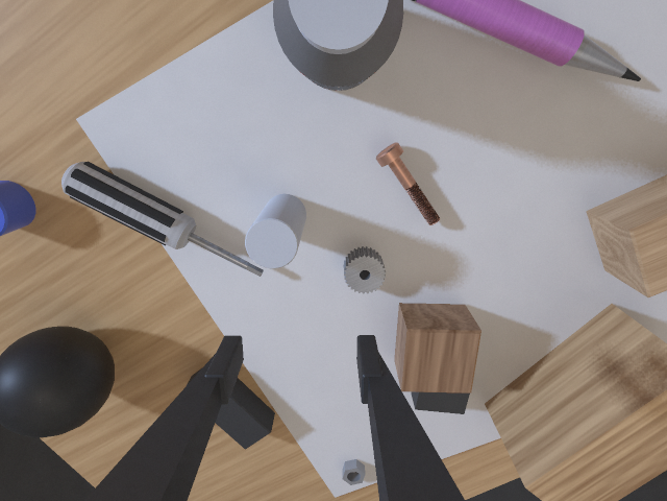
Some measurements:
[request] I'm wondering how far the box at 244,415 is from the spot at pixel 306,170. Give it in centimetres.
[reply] 17.3 centimetres
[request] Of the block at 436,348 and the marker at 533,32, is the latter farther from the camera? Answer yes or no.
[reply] no
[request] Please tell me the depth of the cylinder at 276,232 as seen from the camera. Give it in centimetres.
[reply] 19.4 centimetres
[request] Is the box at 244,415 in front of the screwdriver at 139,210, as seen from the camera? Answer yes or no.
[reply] no
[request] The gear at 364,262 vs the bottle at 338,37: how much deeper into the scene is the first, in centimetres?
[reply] 11.9 centimetres
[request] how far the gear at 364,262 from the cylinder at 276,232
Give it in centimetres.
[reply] 6.8 centimetres
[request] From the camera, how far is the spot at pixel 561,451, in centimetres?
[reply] 22.9 centimetres
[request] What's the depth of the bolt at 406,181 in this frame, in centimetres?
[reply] 23.0 centimetres
